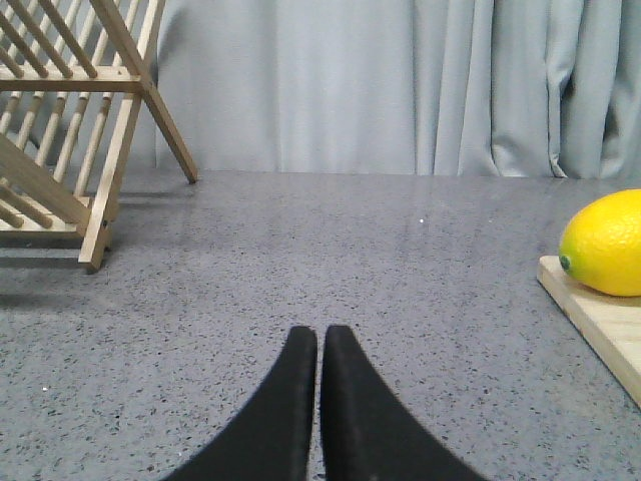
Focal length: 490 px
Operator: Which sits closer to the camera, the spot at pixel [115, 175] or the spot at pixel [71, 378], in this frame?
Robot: the spot at pixel [71, 378]
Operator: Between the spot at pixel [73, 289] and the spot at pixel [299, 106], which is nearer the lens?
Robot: the spot at pixel [73, 289]
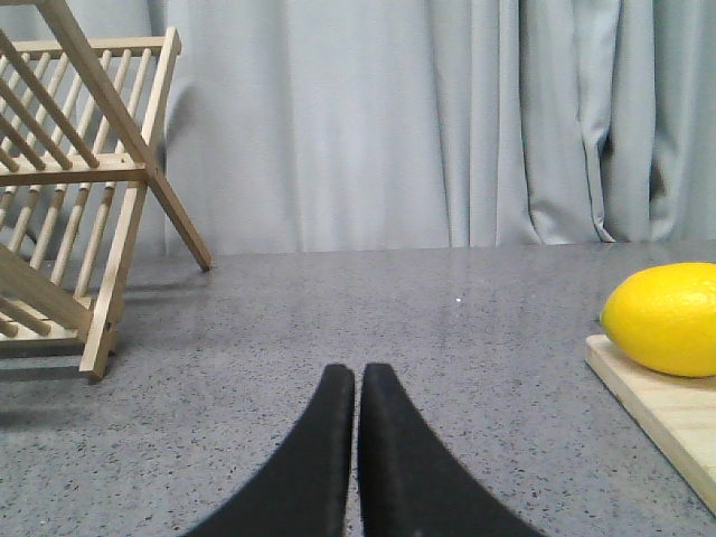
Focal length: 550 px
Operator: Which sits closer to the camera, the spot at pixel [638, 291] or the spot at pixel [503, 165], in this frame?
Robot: the spot at pixel [638, 291]
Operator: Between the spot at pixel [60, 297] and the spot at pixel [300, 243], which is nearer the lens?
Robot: the spot at pixel [60, 297]
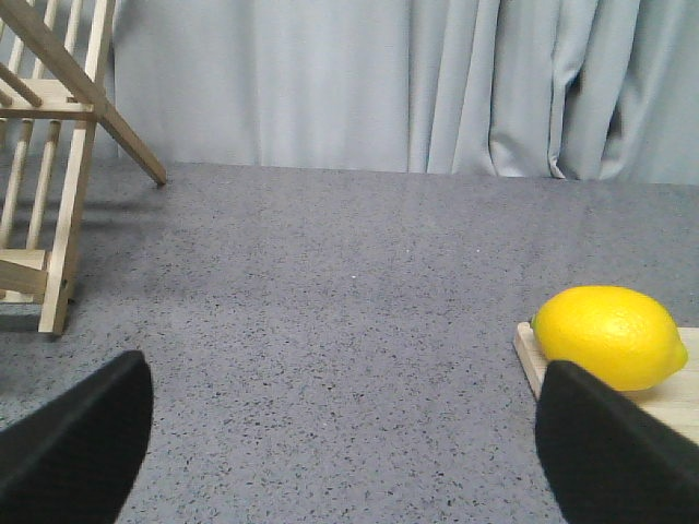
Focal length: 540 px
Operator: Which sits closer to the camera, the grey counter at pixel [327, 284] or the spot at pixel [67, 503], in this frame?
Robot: the spot at pixel [67, 503]
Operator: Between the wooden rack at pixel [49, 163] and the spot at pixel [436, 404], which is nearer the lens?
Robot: the spot at pixel [436, 404]
